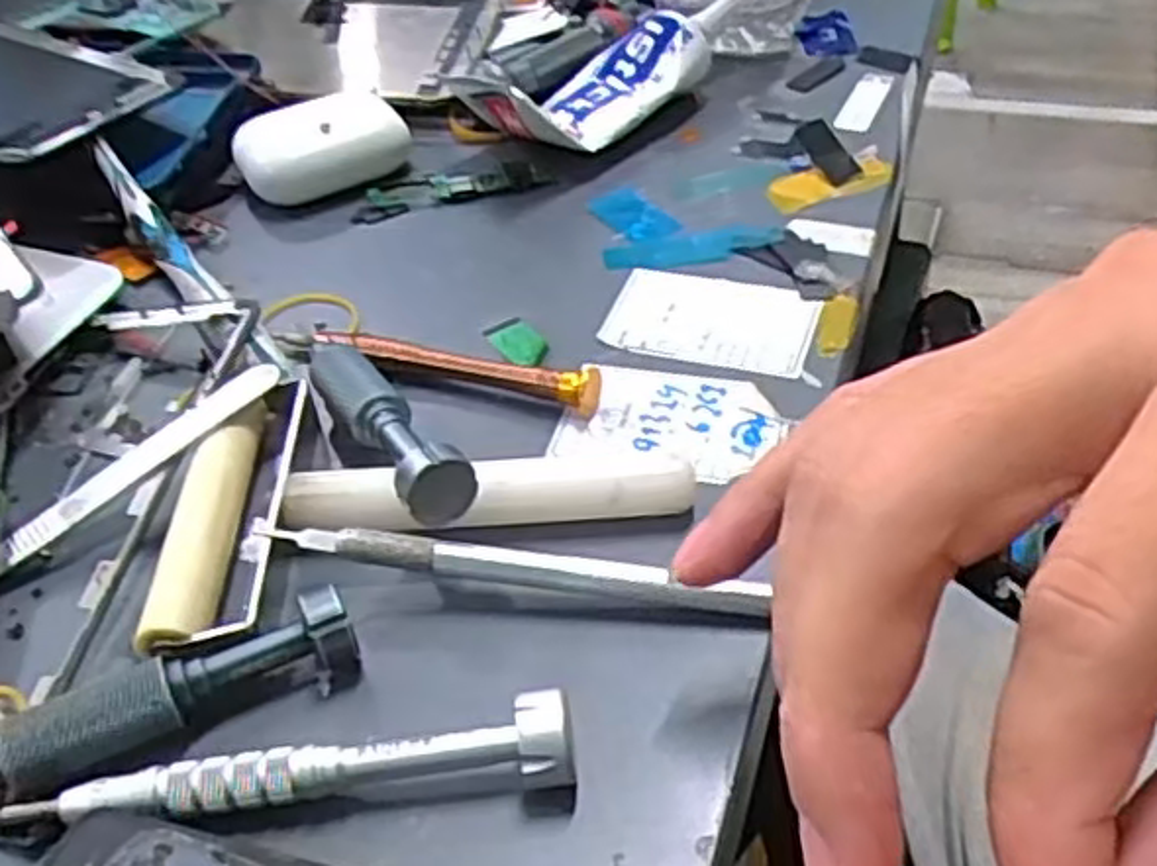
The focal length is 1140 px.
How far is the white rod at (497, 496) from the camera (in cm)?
27.3
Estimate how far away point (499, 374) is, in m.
0.315
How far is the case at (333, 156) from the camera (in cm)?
39.5
